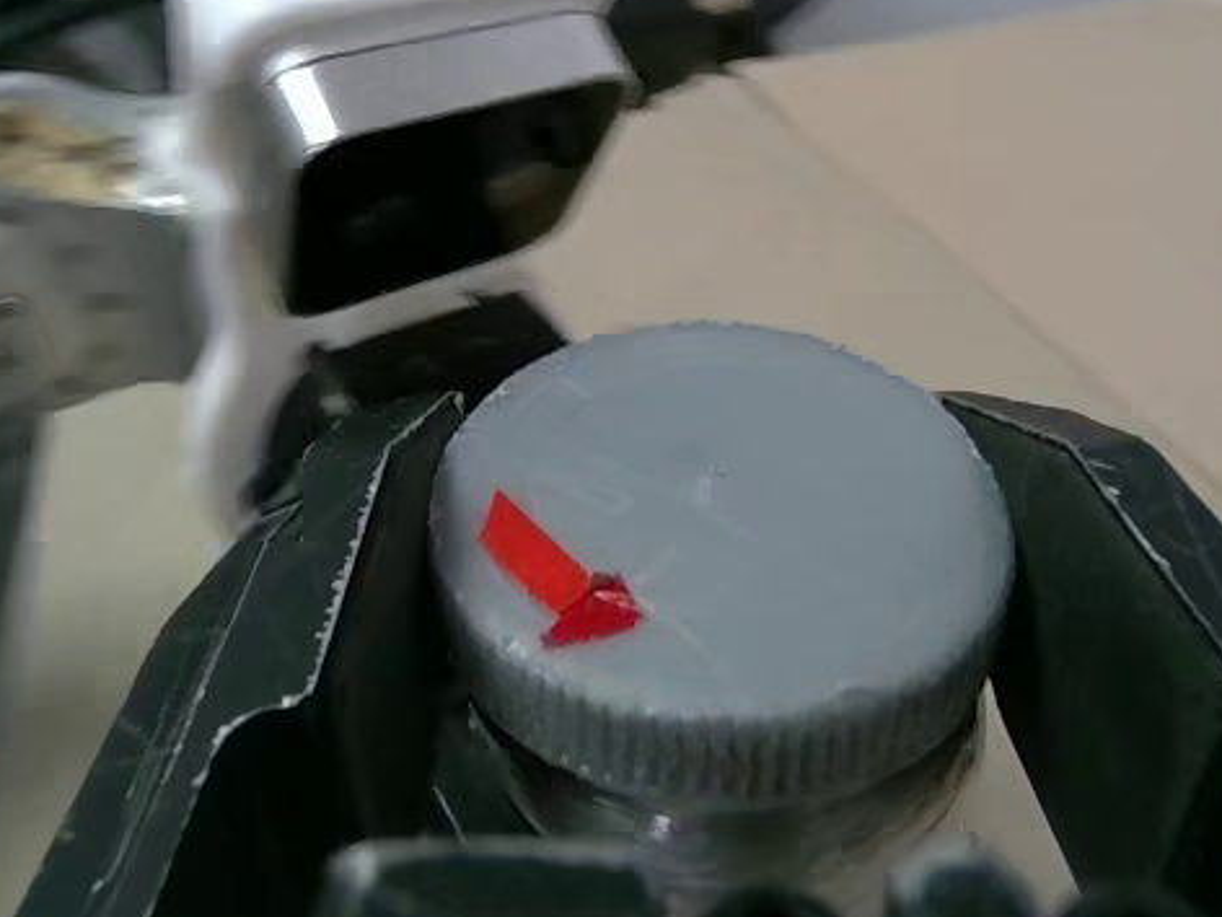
Guess how far the lid is from the lens. Report lengths in cm. Roughly 7.8 centimeters.
How much is the width of the lid, in cm? Roughly 4.4 centimeters.
